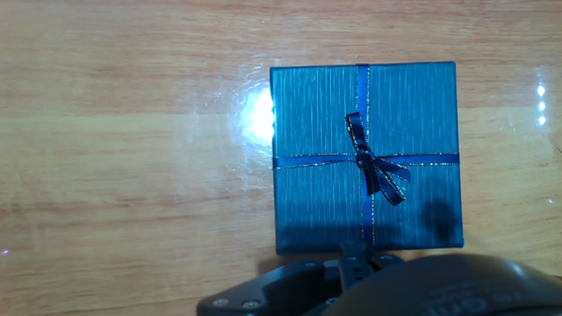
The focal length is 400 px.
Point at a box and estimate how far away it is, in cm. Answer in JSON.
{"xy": [365, 125], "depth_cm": 31.7}
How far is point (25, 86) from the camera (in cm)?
38.6
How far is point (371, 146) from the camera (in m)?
0.317
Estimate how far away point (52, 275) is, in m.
0.382
